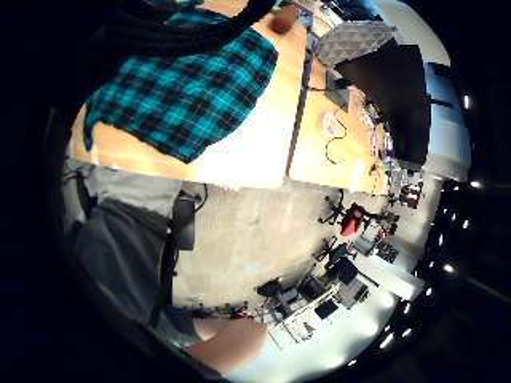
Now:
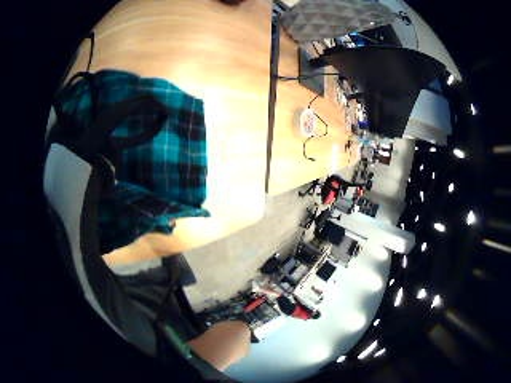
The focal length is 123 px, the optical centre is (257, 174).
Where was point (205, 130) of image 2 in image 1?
[256, 99]
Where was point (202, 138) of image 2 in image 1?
[253, 102]
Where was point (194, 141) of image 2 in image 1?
[248, 102]
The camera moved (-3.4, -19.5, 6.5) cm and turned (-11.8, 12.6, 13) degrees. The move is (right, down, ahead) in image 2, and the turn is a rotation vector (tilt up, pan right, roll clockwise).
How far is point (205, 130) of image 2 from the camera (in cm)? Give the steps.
Same point in image 1: (256, 99)
Lens distortion: too large to triangulate
Depth ≈ 20.4 cm
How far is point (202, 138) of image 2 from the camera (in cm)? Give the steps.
Same point in image 1: (253, 102)
Lens distortion: too large to triangulate
Depth ≈ 20.3 cm
